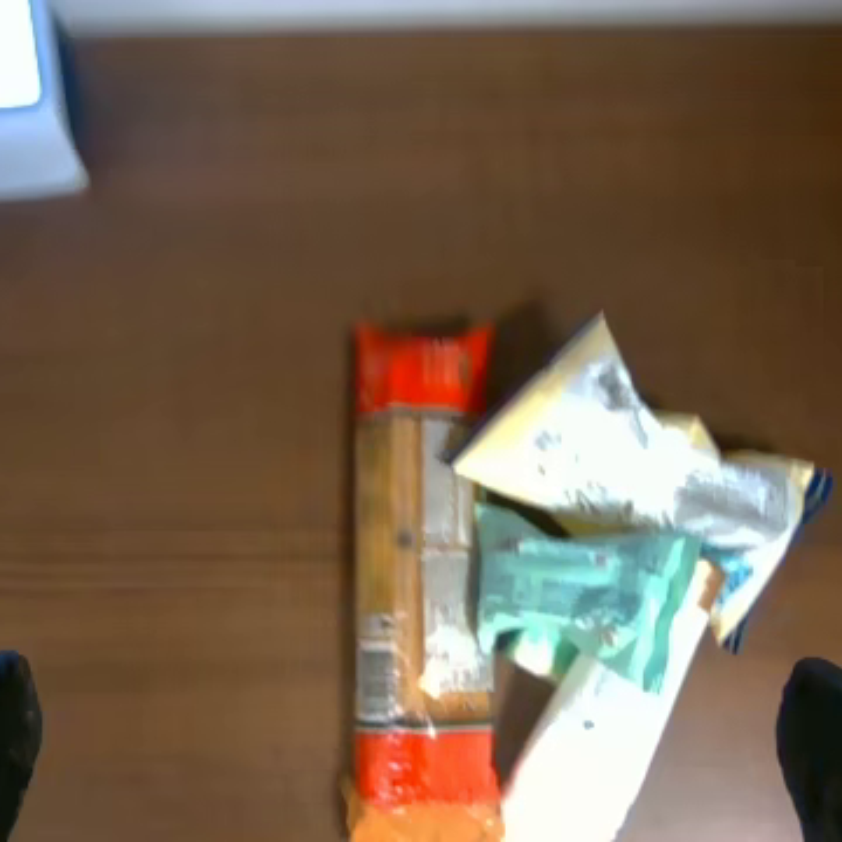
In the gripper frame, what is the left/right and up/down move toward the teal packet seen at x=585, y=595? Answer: The sideways and vertical offset from the gripper's axis to the teal packet seen at x=585, y=595 is 9.4 centimetres right and 18.0 centimetres down.
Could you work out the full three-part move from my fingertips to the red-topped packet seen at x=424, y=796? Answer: In the end effector's own frame, reaching the red-topped packet seen at x=424, y=796 takes a move of 0.9 centimetres right, 28.7 centimetres down and 21.7 centimetres forward.
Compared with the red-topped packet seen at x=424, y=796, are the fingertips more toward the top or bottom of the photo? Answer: The fingertips are closer to the top edge than the red-topped packet seen at x=424, y=796.
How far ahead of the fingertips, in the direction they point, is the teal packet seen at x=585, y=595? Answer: In the gripper's forward direction, the gap from the tips to the teal packet seen at x=585, y=595 measures 25.4 centimetres.
